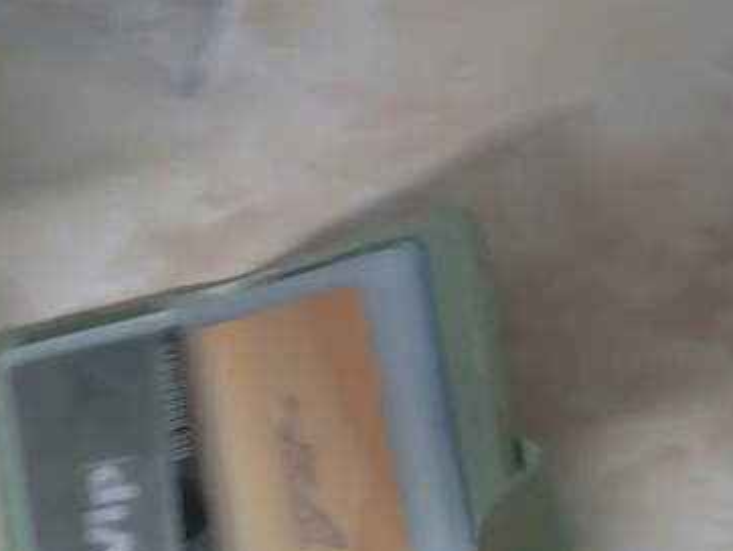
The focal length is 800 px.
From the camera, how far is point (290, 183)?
0.191 meters

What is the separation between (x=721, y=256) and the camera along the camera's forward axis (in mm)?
148

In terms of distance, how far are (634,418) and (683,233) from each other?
0.124 feet

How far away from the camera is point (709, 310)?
0.149 m

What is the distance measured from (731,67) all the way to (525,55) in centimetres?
4.2

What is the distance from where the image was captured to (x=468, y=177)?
0.172 m

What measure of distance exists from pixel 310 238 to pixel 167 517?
0.075 meters

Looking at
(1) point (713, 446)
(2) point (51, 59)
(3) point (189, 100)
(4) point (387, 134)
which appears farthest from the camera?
(2) point (51, 59)

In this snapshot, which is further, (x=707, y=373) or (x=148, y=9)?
(x=148, y=9)

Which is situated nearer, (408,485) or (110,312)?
(408,485)

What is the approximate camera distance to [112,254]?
214 millimetres

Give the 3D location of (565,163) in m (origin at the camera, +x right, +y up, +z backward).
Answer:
(0.041, 0.023, -0.163)

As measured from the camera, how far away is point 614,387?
156mm

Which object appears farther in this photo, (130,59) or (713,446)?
(130,59)

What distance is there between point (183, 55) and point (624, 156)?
0.112 meters

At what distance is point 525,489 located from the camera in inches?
6.19

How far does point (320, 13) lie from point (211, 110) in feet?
0.118

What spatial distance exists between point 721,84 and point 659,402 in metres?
0.063

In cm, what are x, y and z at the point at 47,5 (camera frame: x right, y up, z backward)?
(-8.4, 7.1, -22.7)

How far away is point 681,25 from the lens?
154 millimetres

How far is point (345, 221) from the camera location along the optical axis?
0.605ft

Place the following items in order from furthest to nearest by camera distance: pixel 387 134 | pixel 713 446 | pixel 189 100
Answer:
pixel 189 100, pixel 387 134, pixel 713 446

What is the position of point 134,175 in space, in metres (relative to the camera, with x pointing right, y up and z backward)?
(-0.058, 0.025, -0.212)
